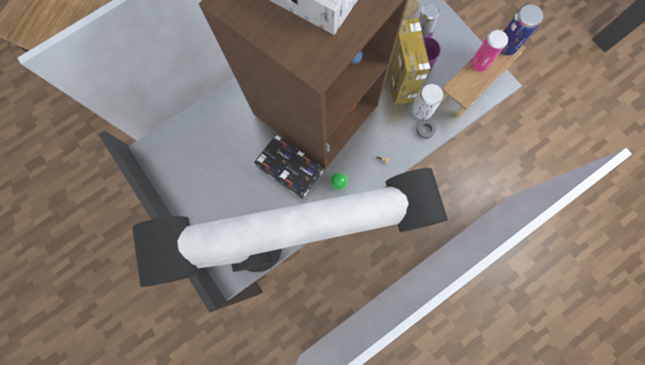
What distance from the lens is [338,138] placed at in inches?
47.80

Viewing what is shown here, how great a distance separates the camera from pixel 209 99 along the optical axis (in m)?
1.263

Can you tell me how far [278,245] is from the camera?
2.507 ft

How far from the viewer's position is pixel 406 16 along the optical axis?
1272mm

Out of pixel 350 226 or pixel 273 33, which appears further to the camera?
pixel 350 226

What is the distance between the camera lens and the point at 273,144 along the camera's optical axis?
1159 millimetres

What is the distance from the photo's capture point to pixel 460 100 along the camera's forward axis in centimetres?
112.9

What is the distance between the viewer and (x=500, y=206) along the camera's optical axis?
65.07 inches

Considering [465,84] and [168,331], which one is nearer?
[465,84]

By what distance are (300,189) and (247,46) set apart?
48.6 cm

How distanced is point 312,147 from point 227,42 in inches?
14.45

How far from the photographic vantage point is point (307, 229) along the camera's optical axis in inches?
30.03

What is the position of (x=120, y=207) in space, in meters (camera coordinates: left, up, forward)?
(0.926, -0.117, 1.805)

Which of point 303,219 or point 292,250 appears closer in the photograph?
point 303,219

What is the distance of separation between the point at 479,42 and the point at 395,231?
84.4 centimetres

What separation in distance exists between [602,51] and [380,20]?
1.783 meters

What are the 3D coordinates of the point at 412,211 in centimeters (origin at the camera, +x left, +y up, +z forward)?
(-18.1, -5.9, 78.9)
